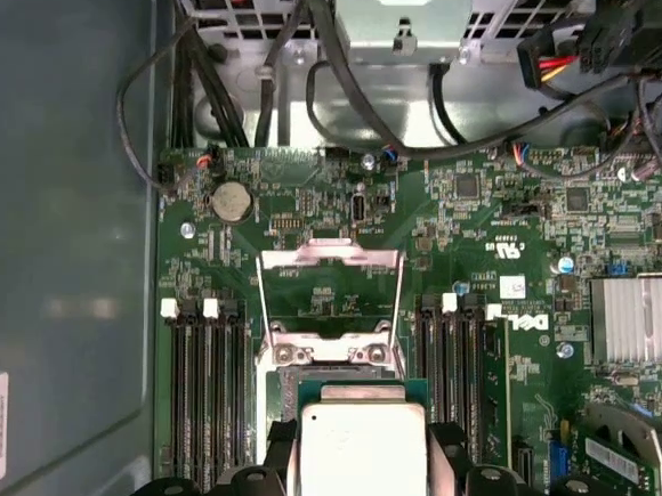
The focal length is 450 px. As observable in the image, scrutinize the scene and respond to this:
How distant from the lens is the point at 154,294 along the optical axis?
23.4cm

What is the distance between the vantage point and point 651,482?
15.7 cm

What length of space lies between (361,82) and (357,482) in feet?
0.673

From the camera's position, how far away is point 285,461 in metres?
0.119

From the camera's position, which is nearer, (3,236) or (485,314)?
(3,236)

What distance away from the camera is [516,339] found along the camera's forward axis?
0.229m

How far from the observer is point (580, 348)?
22.8 centimetres

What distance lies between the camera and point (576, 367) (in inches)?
8.94

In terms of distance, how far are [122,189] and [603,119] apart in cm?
24.4

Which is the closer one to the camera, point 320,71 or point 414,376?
point 414,376

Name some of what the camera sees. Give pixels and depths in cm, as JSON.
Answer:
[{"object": "single cpu", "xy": [362, 456], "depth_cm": 14.3}, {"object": "green motherboard", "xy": [483, 224], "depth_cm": 23.6}]

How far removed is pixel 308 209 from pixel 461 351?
0.350 feet

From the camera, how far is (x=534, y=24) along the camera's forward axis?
0.237 m

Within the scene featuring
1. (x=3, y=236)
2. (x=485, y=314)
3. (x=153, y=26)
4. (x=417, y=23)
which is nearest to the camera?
(x=3, y=236)

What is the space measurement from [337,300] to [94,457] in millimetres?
126

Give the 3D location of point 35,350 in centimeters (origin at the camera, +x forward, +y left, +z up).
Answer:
(14.3, 9.4, -3.3)

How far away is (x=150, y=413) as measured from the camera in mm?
226

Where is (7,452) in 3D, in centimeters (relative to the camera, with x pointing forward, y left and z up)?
(13.0, 9.5, -6.0)
